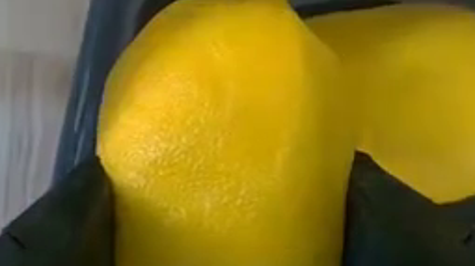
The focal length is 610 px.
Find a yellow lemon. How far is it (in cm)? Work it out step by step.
Position in the image: (218, 175)
Edge pixels: (104, 170), (346, 185)
Size in the image = √((346 - 104)² + (185 - 170)²) = 242 px
True size ≈ 3.8 cm
Distance = focal length · true size / size in the image = 610 · 3.8 / 242 = 9.6 cm
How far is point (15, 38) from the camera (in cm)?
17.2
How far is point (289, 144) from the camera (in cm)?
9.1
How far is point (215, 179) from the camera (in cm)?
9.2
